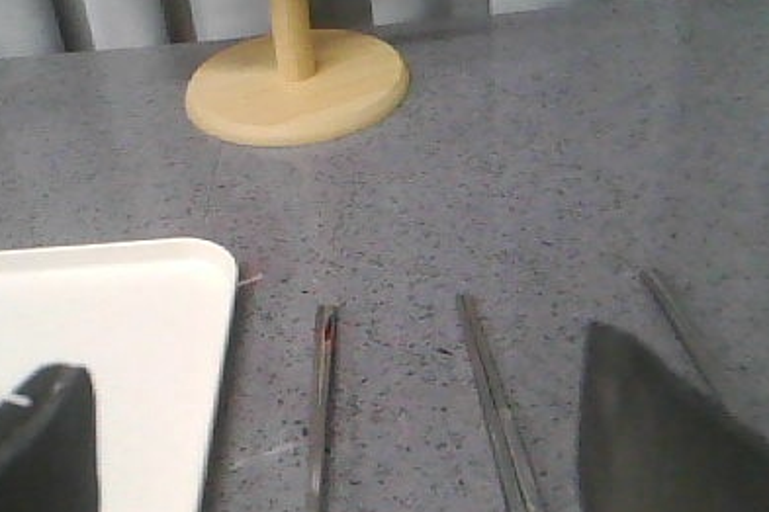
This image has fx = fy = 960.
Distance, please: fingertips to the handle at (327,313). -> That's about 33.2 cm.
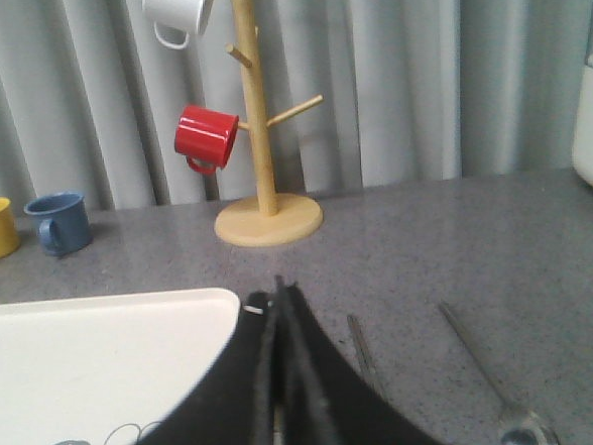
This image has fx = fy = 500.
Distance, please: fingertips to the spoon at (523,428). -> That's about 30.0 cm.
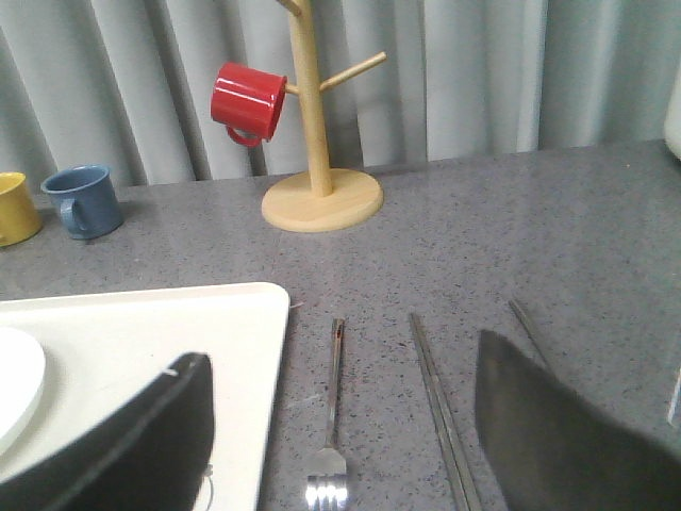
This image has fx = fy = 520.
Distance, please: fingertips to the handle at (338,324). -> That's about 33.1 cm.
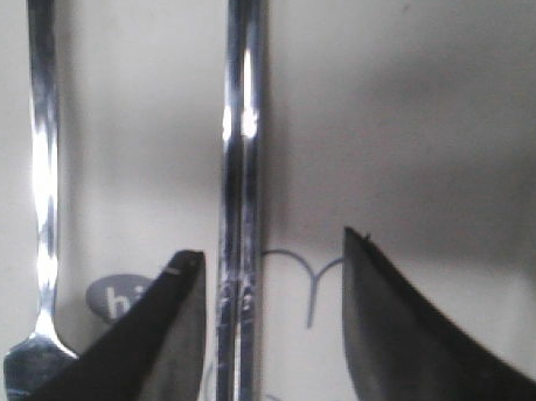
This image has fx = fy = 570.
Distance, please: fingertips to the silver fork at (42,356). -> That's about 8.1 cm.
